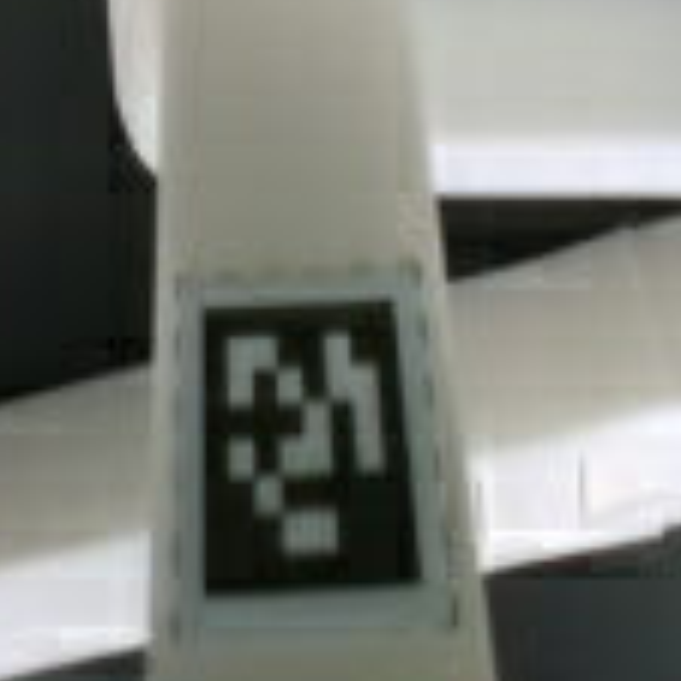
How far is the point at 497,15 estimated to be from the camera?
17.9 cm

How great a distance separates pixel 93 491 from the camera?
0.203 m

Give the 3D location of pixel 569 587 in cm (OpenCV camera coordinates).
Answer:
(5.9, 3.6, 25.1)

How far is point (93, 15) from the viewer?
0.182 m

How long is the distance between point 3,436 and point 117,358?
0.094 ft

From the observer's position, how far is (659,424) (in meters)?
0.188

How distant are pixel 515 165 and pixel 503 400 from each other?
0.110 ft

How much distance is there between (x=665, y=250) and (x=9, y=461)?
0.471ft

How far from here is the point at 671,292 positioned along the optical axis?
0.645 ft

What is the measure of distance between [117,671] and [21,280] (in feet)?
0.264

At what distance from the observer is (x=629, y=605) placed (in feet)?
0.839

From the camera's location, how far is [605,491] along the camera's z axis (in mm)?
194

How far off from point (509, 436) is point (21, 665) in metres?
0.111

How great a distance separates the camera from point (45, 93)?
188mm

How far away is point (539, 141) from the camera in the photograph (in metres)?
0.169

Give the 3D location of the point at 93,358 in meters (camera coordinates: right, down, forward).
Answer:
(-0.057, 0.002, 0.215)

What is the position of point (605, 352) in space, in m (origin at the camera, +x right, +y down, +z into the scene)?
(0.052, 0.001, 0.193)
